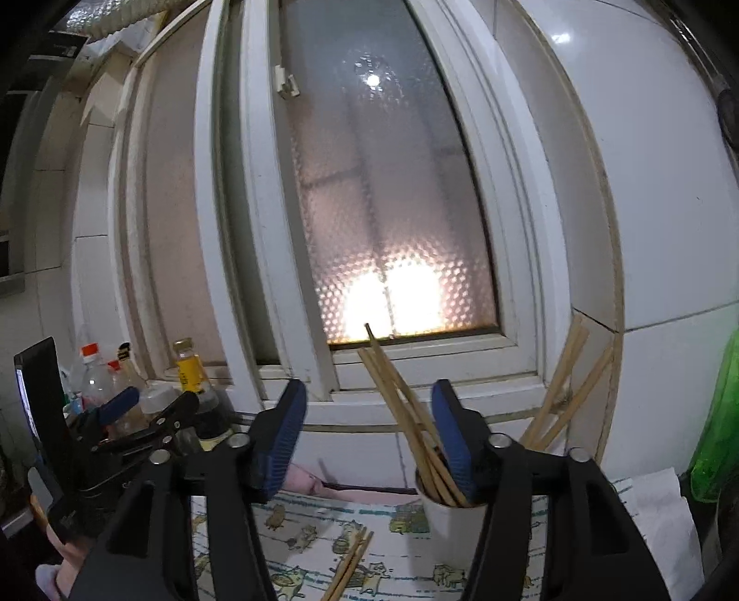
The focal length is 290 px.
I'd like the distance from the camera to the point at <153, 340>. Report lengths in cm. 46.6 cm
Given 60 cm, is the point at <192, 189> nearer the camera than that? yes
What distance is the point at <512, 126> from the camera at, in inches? 8.7 in
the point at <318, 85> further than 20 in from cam no
